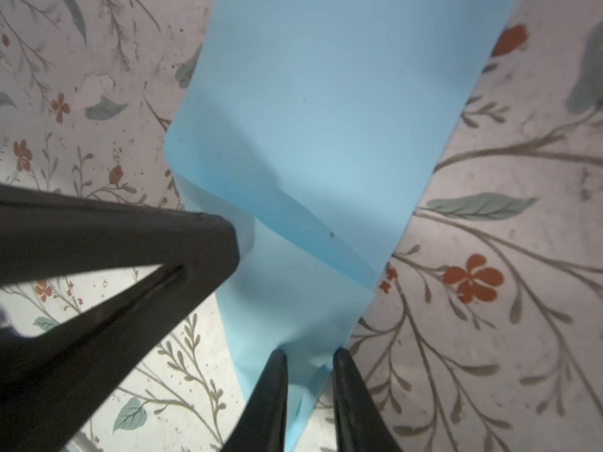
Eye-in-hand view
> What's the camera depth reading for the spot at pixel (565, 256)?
Estimated at 6.9 cm.
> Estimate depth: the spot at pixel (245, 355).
Somewhere near 11.4 cm.
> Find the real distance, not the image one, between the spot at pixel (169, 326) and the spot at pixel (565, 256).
I get 11.3 cm.
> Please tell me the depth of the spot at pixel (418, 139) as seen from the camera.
Its depth is about 8.0 cm.
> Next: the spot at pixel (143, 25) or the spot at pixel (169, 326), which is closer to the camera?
That's the spot at pixel (169, 326).
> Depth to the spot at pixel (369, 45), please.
Roughly 8.2 cm.
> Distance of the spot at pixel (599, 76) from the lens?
Around 6.2 cm.
